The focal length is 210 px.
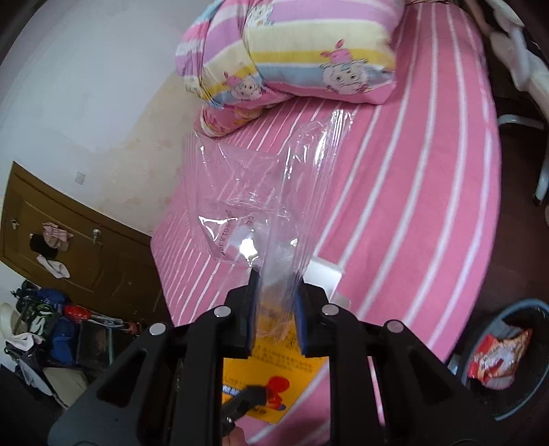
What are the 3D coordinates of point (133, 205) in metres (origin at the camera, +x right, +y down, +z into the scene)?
(-1.163, -0.126, 1.467)

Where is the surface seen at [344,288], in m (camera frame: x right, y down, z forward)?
(0.110, 0.106, 0.309)

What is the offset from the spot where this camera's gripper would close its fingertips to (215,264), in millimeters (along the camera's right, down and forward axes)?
(-184, 100, 504)

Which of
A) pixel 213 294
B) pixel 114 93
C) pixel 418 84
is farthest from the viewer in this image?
pixel 114 93

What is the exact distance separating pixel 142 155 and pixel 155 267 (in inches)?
37.80

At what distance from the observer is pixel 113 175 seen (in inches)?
51.49

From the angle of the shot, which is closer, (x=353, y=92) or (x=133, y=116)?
(x=353, y=92)

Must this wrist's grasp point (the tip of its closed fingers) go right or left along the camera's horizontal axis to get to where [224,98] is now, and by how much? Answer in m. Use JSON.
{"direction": "left", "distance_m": 0.142}

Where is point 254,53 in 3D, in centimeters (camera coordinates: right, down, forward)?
(-4.5, -38.2, 36.9)

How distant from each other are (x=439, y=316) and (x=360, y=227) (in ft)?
0.642

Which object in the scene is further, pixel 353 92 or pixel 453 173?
pixel 353 92

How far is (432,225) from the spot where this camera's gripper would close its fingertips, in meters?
0.253

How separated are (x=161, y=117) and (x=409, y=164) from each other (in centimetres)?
181.3

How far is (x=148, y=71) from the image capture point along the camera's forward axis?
4.052ft

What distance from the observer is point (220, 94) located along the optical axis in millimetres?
488

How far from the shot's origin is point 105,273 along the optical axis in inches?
52.91

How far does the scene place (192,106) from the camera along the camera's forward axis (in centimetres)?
156.4

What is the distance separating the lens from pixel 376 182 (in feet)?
1.102

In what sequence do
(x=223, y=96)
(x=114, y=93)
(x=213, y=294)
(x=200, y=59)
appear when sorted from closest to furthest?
1. (x=200, y=59)
2. (x=223, y=96)
3. (x=213, y=294)
4. (x=114, y=93)

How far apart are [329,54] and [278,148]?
0.354 meters

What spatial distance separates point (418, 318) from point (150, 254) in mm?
1870

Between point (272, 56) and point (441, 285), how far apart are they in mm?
526

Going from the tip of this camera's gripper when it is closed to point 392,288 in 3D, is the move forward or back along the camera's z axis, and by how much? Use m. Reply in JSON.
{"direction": "forward", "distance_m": 0.125}

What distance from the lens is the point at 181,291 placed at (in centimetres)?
78.5

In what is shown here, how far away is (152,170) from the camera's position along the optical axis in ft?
4.931

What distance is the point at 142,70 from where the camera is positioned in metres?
1.201

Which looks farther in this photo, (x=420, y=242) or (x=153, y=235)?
(x=153, y=235)
